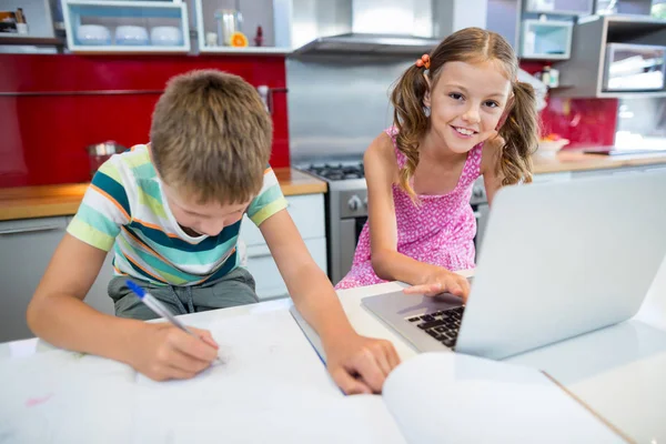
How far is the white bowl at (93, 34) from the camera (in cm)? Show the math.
Endpoints: (76, 35), (110, 35)
Physical size ≈ 13.6 cm
Size in the image = 110 - 76 = 34 px
Focal length ≈ 440 px
Distance = focal length × physical size / size in the image = 440 × 13.6 / 34 = 176.0 cm
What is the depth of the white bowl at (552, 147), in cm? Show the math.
Endpoints: (538, 144), (568, 143)
Physical size ≈ 16.4 cm
Size in the image = √((568 - 538)² + (144 - 143)²) = 30 px
Distance = focal length × physical size / size in the image = 440 × 16.4 / 30 = 240.5 cm
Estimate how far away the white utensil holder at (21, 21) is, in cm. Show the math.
Endpoints: (20, 7), (22, 35)
Physical size ≈ 10.6 cm
Size in the image = √((22 - 20)² + (35 - 7)²) = 28 px
Distance = focal length × physical size / size in the image = 440 × 10.6 / 28 = 166.6 cm
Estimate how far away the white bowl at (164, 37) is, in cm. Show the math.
Endpoints: (150, 36), (182, 36)
Physical size ≈ 13.4 cm
Size in the image = 182 - 150 = 32 px
Distance = focal length × physical size / size in the image = 440 × 13.4 / 32 = 184.2 cm
